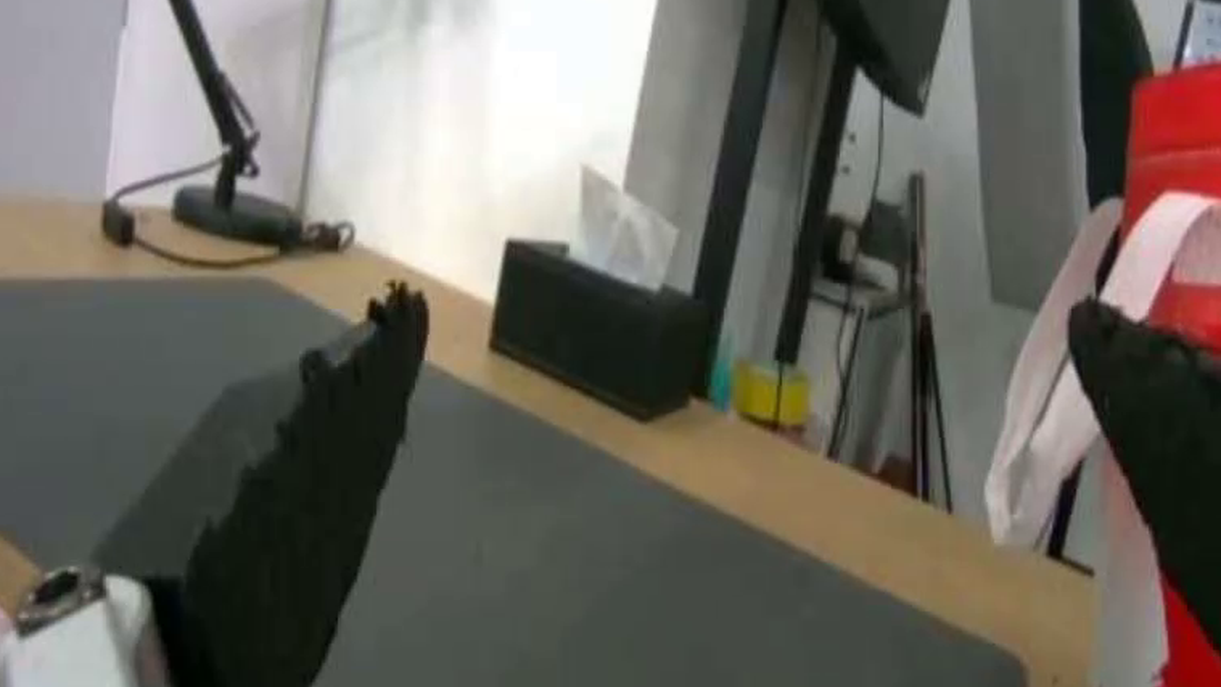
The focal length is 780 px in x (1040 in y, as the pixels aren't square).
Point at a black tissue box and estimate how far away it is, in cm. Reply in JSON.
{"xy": [623, 343], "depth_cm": 80.3}
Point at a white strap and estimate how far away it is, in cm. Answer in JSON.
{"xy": [1186, 235], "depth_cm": 24.8}
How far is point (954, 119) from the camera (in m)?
2.936
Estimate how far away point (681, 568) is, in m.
0.520
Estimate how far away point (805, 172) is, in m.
1.598
